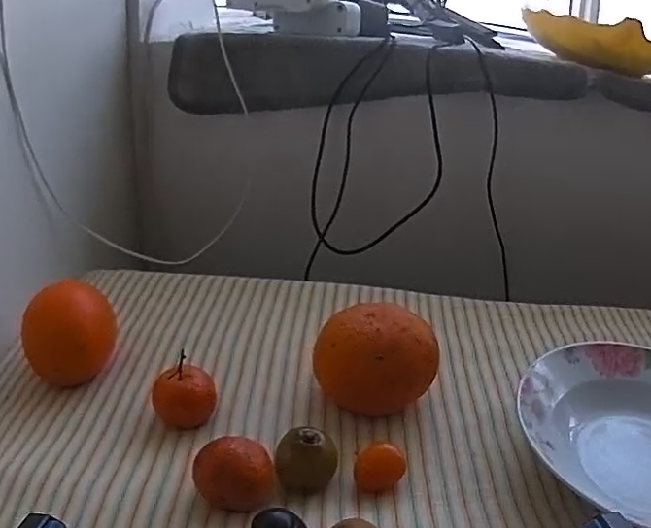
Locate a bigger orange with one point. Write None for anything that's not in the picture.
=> (377,357)
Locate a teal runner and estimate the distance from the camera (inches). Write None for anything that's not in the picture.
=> None
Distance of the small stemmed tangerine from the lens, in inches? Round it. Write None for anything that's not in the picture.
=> 13
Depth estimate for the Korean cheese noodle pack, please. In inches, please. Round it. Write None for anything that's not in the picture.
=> None
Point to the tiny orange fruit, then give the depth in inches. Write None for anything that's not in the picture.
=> (379,467), 11 in
